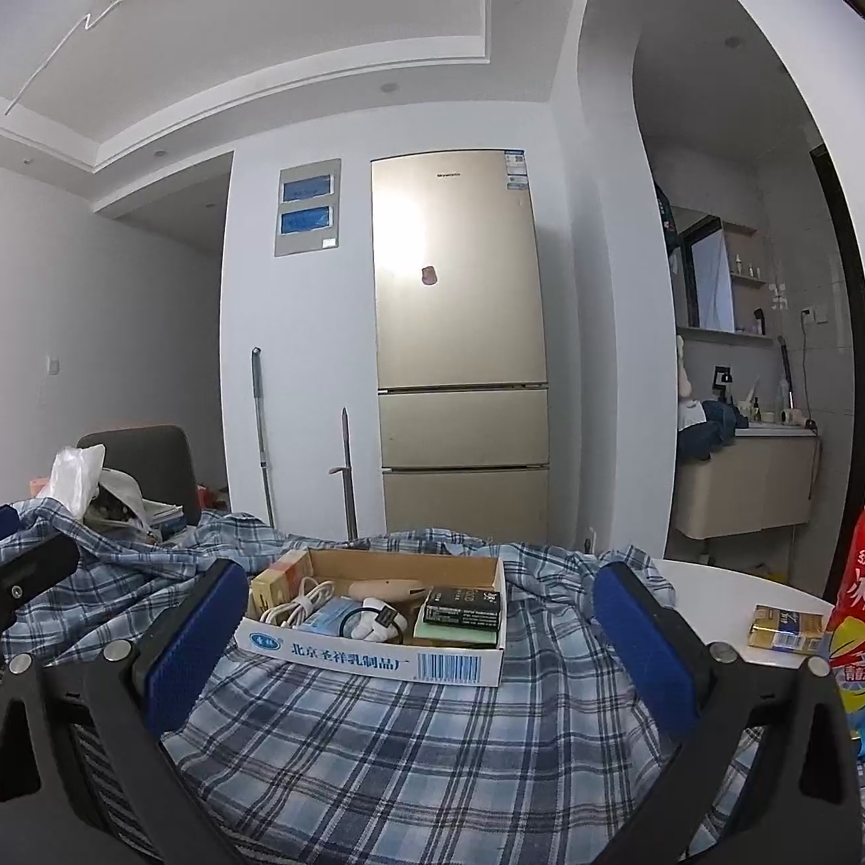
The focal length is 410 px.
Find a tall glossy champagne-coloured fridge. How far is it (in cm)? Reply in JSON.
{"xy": [458, 289], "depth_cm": 118.1}
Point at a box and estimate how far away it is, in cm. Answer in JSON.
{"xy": [417, 662], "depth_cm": 28.5}
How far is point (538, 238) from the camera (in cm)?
160.3
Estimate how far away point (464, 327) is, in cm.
119.5
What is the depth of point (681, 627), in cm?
7.1
